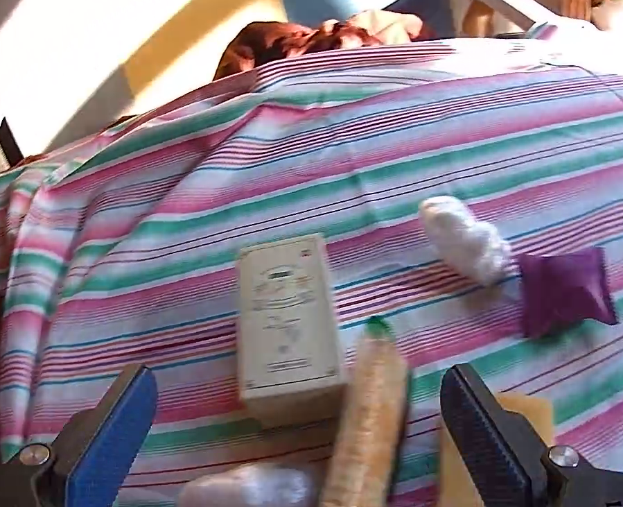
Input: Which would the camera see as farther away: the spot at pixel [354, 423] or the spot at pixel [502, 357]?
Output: Farther: the spot at pixel [502, 357]
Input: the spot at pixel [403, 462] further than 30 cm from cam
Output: No
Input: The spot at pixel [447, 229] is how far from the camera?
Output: That's 26 cm.
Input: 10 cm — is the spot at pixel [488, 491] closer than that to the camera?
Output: Yes
